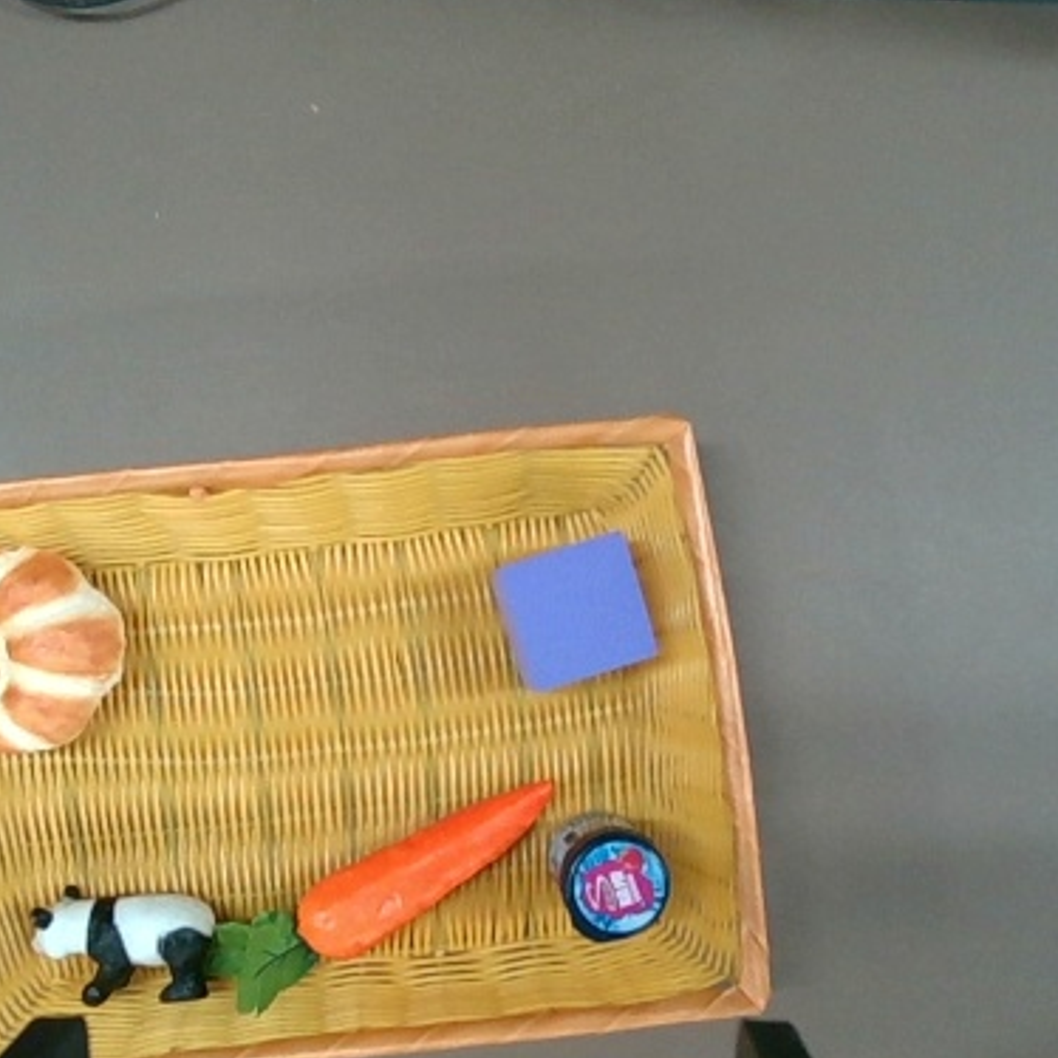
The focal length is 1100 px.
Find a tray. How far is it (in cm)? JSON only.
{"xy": [306, 691], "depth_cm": 56.3}
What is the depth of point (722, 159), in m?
0.569
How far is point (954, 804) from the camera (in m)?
0.581
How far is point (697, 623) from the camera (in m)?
0.518
